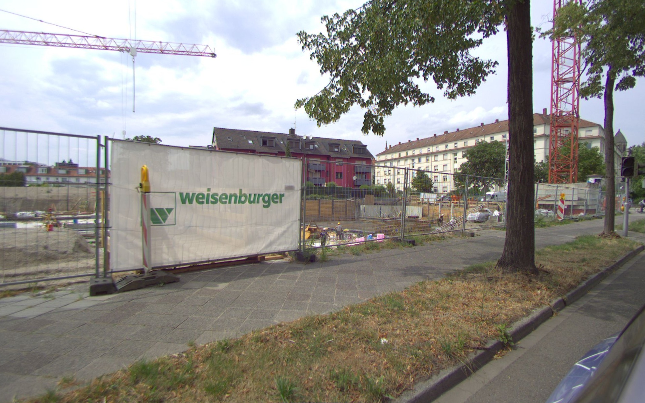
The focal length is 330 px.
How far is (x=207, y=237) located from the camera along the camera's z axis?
214 inches

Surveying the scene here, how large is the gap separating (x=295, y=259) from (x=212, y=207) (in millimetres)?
17240

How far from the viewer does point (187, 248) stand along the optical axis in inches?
208

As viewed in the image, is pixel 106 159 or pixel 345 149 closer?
pixel 106 159

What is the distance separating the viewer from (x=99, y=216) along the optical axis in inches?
177

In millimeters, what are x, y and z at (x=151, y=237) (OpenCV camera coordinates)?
(-2343, 541, 4685)

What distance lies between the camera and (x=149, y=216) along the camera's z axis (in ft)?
15.3

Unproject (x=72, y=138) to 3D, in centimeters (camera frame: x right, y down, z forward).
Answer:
(-320, -74, 434)

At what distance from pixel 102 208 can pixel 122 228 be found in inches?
13.8

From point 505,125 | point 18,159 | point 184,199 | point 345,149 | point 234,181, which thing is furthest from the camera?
point 505,125

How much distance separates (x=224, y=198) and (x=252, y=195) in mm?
534

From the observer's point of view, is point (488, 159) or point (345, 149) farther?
point (345, 149)

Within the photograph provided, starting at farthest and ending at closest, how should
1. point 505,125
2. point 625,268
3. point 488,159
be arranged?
point 505,125 > point 488,159 > point 625,268

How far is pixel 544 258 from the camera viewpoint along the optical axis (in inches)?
275

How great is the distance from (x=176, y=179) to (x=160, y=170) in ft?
0.84

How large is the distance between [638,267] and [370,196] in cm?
5368

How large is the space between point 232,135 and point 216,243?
202ft

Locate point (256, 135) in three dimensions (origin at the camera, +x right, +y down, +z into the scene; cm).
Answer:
(-1241, -1207, 6683)

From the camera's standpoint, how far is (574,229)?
44.2 ft

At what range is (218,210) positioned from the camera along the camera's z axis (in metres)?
5.60

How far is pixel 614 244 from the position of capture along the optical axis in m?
9.49

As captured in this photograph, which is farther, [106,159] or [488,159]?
[488,159]

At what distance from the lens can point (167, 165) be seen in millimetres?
5019
